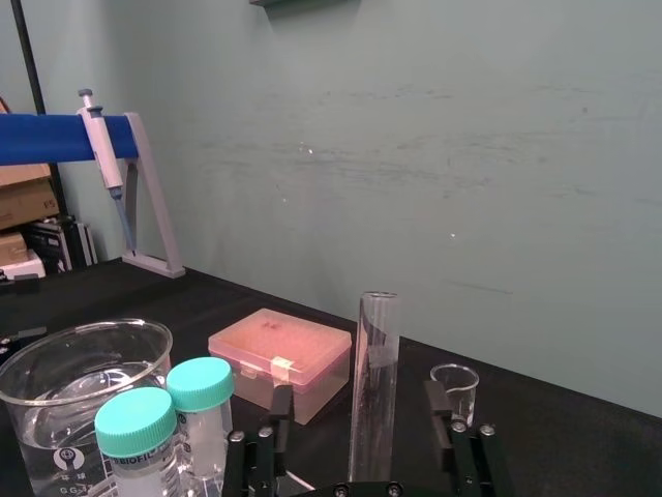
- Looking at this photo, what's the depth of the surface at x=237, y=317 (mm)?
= 555
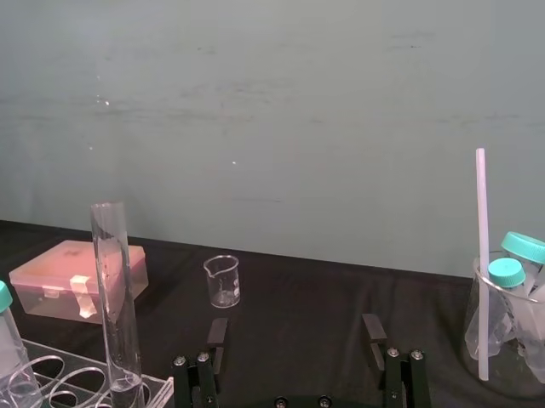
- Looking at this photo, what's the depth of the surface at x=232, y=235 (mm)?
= 845
